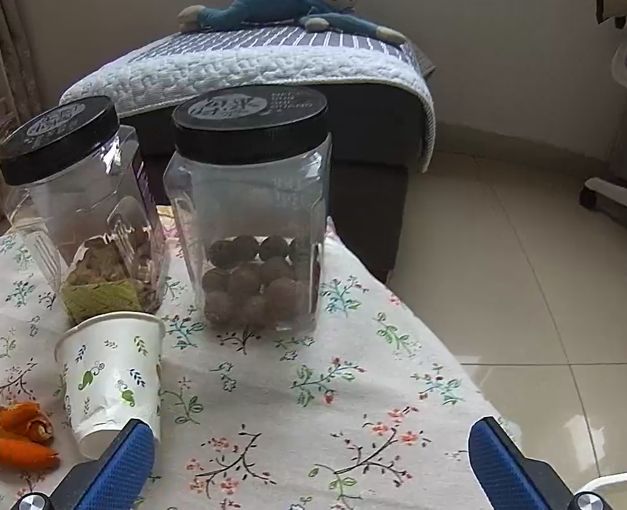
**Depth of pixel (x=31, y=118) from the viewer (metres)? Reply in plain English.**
Relative to the camera, pixel (x=31, y=118) sits at a depth of 0.976 m.

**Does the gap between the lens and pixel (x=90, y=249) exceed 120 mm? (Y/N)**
Y

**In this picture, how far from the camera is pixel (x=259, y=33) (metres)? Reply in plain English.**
The distance between the lens and pixel (x=259, y=33) is 0.621 m.

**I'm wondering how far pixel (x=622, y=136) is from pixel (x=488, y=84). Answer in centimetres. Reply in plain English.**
The distance of pixel (x=488, y=84) from pixel (x=622, y=136) is about 53.2 cm.

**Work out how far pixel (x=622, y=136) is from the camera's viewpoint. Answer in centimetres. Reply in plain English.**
Relative to the camera, pixel (x=622, y=136) sits at a depth of 95.9 cm.

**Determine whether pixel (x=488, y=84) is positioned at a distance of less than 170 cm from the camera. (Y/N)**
Y

